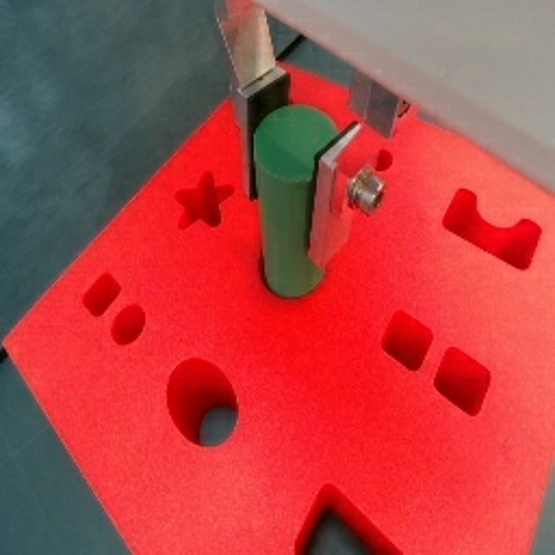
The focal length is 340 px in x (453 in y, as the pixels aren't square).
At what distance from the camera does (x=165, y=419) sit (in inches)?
5.90

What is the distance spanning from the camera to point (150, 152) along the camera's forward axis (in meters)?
0.276

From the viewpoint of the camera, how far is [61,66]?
0.245 metres

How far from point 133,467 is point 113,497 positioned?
11mm

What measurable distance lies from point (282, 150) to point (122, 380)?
0.359ft

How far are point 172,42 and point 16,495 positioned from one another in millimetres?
267

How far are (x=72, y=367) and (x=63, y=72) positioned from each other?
17.4 centimetres

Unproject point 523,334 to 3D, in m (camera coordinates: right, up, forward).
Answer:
(0.110, -0.018, 0.146)

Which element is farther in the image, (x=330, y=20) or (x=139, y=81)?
(x=139, y=81)

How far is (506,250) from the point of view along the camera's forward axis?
178mm

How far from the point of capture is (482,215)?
17.5cm

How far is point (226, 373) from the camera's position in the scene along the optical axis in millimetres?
155

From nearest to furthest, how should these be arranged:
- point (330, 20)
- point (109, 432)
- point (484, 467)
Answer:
1. point (330, 20)
2. point (484, 467)
3. point (109, 432)

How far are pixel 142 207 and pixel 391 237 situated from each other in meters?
0.148

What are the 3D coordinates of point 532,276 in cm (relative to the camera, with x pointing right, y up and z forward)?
(12.2, 0.1, 15.7)

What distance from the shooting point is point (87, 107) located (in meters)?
0.253

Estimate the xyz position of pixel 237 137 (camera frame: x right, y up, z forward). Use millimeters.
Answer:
(-22, 72, 228)

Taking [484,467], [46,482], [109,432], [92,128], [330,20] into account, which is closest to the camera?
[330,20]

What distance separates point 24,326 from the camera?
7.17 inches

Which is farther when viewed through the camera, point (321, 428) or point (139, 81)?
point (139, 81)

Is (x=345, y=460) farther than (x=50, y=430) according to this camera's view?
No

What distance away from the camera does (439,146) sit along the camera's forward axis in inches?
7.89

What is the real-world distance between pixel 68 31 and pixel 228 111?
0.419ft
